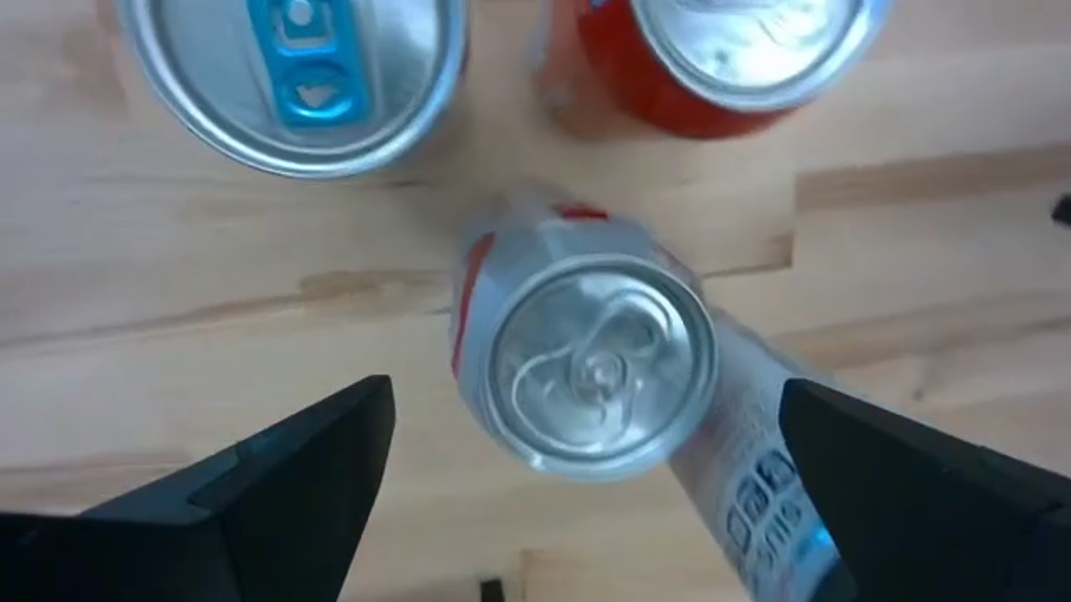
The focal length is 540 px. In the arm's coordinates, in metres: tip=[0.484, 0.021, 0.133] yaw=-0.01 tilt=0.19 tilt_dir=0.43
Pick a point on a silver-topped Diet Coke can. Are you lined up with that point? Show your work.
Silver-topped Diet Coke can: at (589, 372)
Going straight down, the gripper lands at: (579, 383)
Gap right in the picture: about 0.002 m
Gap up in the picture: about 0.002 m
Picture right, in the arm's axes = (cos(yaw), sin(yaw)) = (cos(-0.01), sin(-0.01)) = (1.000, -0.010)
Picture up, in the arm's axes = (-sin(yaw), cos(yaw)) = (0.010, 1.000)
Move = gap right * picture right + gap up * picture up = 0.002 * (1.000, -0.010) + 0.002 * (0.010, 1.000) = (0.002, 0.002) m
New position = tip + move = (0.484, 0.021) + (0.002, 0.002) = (0.486, 0.023) m
Length of the move = sqrt(0.002^2 + 0.002^2) = 0.003 m
Lined up (within 0.02 m)? 0.003 < 0.02, so yes
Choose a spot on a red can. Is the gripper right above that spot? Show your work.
Red can: at (737, 59)
Going straight down, the gripper lands at: (579, 383)
Gap right in the picture: about 0.028 m
Gap up in the picture: about 0.065 m
Picture right, in the arm's axes = (cos(yaw), sin(yaw)) = (cos(-0.01), sin(-0.01)) = (1.000, -0.010)
Picture up, in the arm's axes = (-sin(yaw), cos(yaw)) = (0.010, 1.000)
Move = gap right * picture right + gap up * picture up = 0.028 * (1.000, -0.010) + 0.065 * (0.010, 1.000) = (0.029, 0.065) m
New position = tip + move = (0.484, 0.021) + (0.029, 0.065) = (0.513, 0.086) m
Length of the move = sqrt(0.029^2 + 0.065^2) = 0.071 m
Lined up (within 0.02 m)? 0.071 >= 0.02, so no
